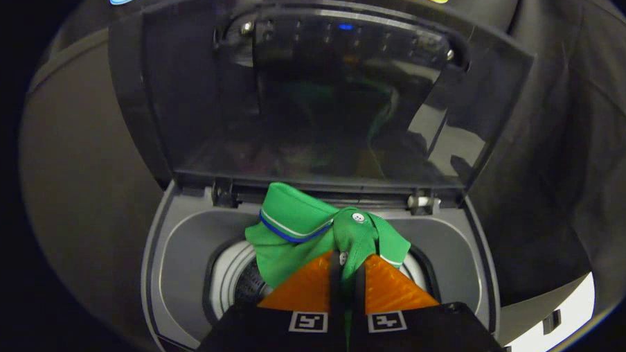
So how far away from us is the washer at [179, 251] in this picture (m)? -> Roughly 0.208 m from the viewpoint.
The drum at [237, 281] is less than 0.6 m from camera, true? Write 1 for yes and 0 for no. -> 1
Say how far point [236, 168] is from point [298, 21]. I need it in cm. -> Close to 17.5 cm.
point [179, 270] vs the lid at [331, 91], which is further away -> Point [179, 270] sits farther back.
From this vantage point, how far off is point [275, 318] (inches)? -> About 2.7 in from the camera.
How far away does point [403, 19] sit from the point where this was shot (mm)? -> Roughly 122 mm from the viewpoint.
